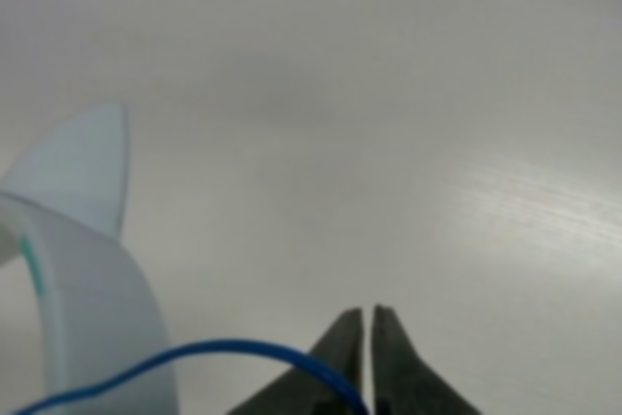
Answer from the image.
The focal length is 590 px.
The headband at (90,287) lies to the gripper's left.
